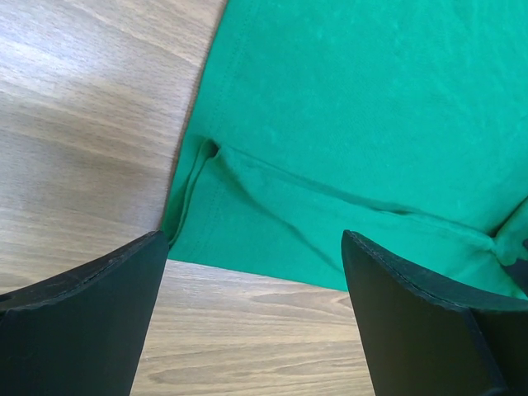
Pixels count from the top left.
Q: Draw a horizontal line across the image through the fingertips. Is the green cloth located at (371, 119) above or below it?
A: above
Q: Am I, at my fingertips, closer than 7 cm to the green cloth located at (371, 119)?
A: no
